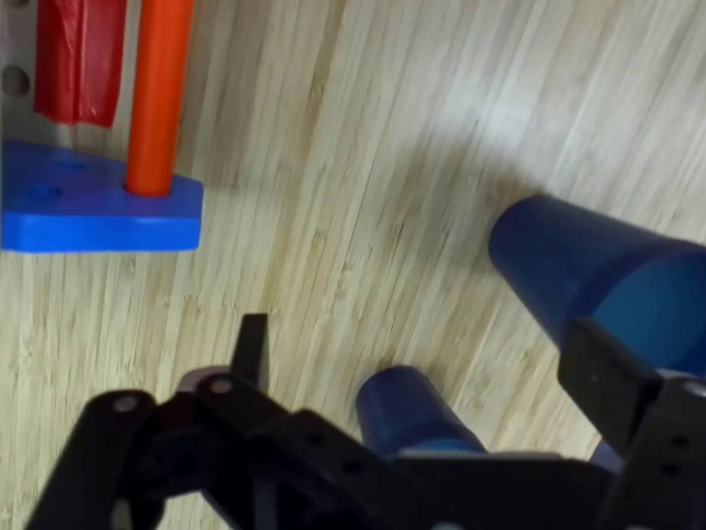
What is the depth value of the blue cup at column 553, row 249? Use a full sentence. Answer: The camera is separated from the blue cup at column 553, row 249 by 29.1cm.
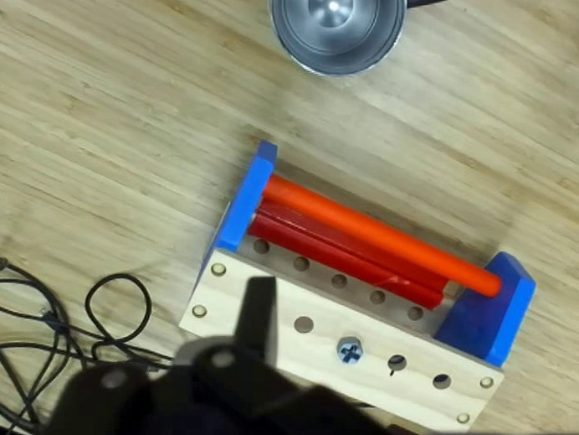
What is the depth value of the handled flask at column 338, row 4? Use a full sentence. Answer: The camera is separated from the handled flask at column 338, row 4 by 42.1cm.
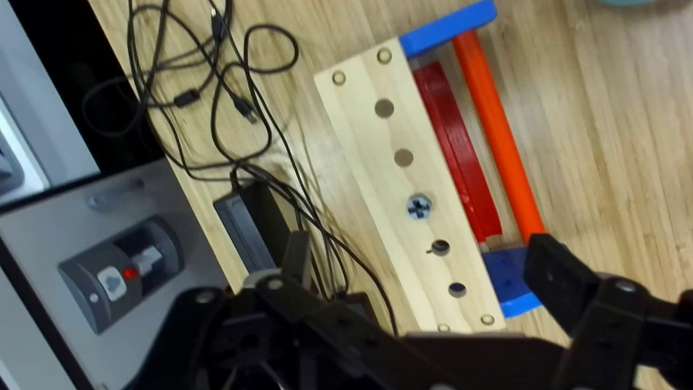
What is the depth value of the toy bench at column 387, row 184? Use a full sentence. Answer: The camera is separated from the toy bench at column 387, row 184 by 31.8cm.
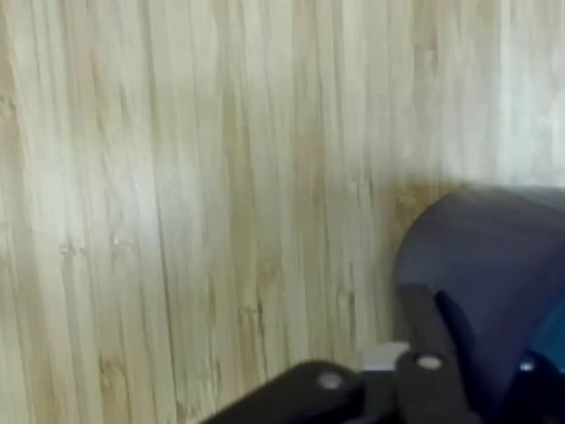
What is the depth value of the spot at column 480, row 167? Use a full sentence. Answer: The camera is separated from the spot at column 480, row 167 by 24.2cm.
